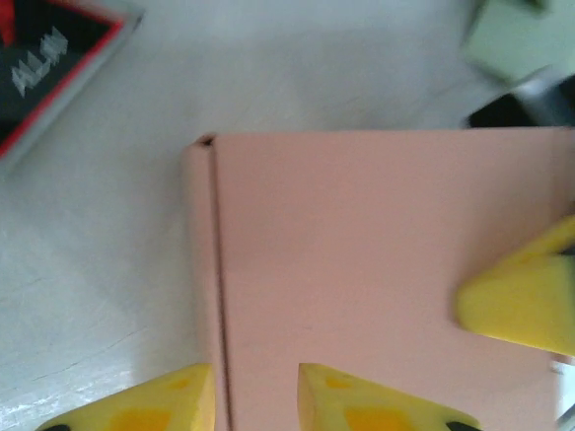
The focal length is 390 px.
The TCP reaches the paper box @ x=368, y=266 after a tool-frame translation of 4 cm right, 1 cm up and 5 cm forward.
